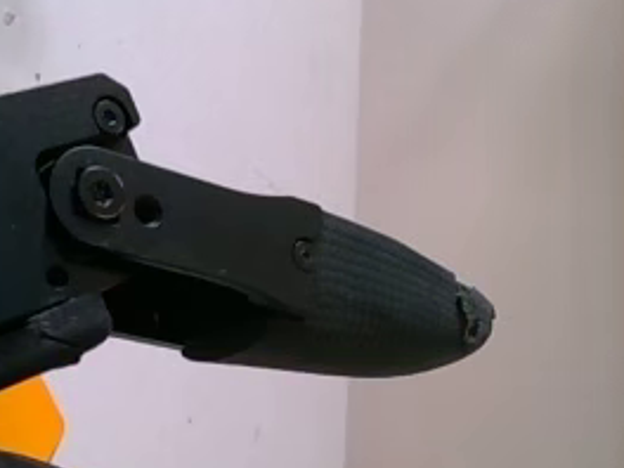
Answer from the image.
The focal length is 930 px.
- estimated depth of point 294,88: 25.0 inches
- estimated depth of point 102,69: 15.4 inches
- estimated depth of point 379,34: 31.7 inches
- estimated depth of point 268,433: 21.3 inches
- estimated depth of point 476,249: 28.9 inches
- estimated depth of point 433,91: 30.8 inches
